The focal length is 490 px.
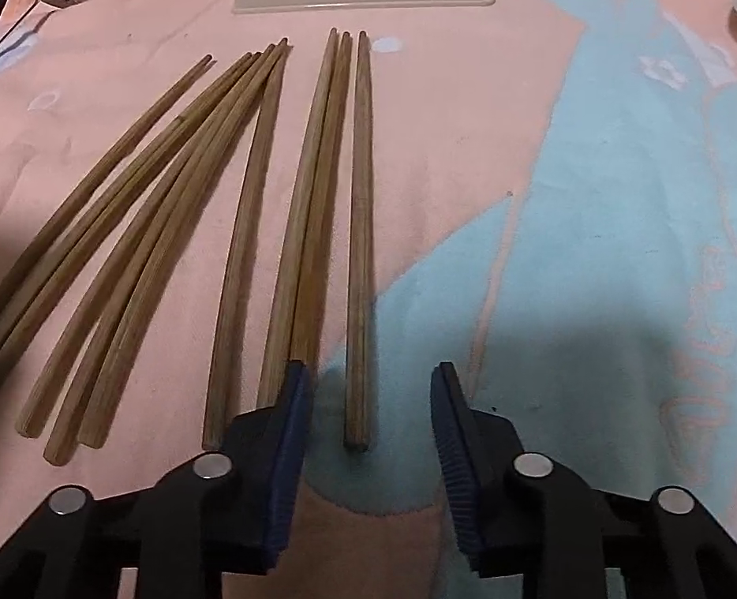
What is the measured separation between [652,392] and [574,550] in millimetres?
91

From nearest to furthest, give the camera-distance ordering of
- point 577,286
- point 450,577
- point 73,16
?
point 450,577, point 577,286, point 73,16

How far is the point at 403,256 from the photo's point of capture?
0.166m

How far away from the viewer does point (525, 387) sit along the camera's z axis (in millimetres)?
136

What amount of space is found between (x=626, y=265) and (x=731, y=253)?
2.12 inches

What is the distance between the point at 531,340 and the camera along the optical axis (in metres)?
0.144

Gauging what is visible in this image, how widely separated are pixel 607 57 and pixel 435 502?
26.7 cm

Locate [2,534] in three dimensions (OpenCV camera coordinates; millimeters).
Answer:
(-118, 81, 111)

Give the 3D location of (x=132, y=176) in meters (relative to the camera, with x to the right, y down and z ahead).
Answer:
(-0.107, -0.054, 0.197)

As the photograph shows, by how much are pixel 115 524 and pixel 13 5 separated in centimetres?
65.2

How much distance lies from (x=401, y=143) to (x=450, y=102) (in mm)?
40

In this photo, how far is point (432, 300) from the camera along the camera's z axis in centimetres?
15.5

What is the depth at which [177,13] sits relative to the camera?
31.4 cm

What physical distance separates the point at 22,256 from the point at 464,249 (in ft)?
0.610

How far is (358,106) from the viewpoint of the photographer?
0.216 metres

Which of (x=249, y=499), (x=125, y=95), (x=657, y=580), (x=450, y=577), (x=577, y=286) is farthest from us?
(x=125, y=95)

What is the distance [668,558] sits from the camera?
54 millimetres

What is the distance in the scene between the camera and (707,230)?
16.2cm

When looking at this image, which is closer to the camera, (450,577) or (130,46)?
(450,577)

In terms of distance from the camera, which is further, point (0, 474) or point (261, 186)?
point (261, 186)

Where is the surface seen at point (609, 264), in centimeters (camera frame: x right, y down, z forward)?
(8.6, -1.1, 15.7)

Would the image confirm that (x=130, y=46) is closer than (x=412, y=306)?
No

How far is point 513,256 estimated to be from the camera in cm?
16.3
